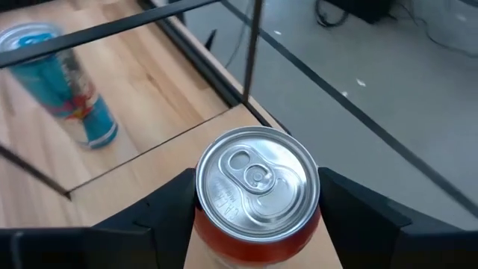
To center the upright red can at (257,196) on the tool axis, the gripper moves 0.002 metres to the left and 0.005 metres down.
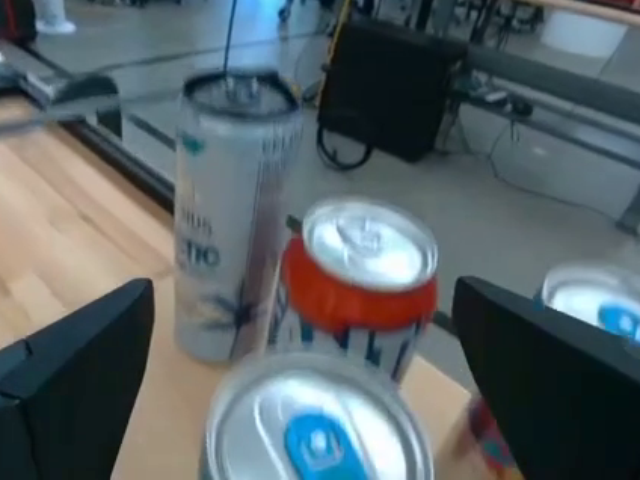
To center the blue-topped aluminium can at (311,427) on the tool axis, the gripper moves 0.001 metres to the right and 0.033 metres down.
